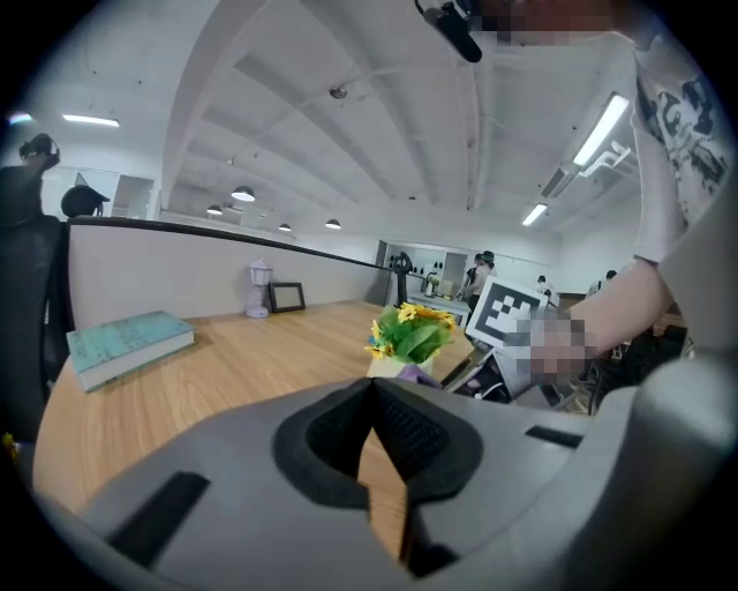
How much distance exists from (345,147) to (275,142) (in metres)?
1.592

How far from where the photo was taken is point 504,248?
4231 millimetres

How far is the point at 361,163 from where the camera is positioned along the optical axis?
3.622 meters

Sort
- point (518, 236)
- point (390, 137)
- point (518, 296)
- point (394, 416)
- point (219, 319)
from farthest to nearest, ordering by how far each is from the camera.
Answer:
point (518, 236) > point (390, 137) > point (219, 319) > point (518, 296) > point (394, 416)

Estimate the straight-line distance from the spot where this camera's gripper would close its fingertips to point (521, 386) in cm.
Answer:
13.6

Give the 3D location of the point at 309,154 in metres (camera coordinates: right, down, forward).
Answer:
(-1.420, -3.274, 3.339)

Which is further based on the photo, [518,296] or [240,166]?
[240,166]

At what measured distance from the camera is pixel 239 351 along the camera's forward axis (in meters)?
0.300

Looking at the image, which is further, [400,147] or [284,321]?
[400,147]

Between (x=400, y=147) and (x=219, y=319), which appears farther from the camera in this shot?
(x=400, y=147)

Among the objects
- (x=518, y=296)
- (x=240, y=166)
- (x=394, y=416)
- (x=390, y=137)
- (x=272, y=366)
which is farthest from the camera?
(x=240, y=166)

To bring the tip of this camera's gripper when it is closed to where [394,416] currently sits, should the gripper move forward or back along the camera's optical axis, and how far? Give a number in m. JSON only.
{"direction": "back", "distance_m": 0.029}

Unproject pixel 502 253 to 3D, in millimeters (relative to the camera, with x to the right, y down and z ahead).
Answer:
(3837, -1143, 4271)

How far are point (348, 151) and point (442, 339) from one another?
4.418 meters

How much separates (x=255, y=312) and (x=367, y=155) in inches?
175.24

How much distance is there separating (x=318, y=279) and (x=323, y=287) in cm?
5.4

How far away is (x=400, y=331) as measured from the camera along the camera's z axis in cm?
27.2

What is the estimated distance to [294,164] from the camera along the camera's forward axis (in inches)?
137.53

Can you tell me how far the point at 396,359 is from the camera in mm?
260

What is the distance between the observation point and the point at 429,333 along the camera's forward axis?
0.258m

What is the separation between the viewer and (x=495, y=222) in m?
4.292

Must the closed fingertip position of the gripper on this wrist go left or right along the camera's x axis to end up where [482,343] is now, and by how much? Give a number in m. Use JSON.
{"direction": "right", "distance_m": 0.110}

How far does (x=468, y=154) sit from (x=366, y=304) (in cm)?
353.5

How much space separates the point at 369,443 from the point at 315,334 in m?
0.351

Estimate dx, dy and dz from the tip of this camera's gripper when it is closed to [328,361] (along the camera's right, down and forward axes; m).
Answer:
(-0.097, 0.094, 0.241)

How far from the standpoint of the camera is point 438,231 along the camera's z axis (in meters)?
5.167

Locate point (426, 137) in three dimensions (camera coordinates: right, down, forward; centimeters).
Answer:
(106.5, -294.0, 256.3)
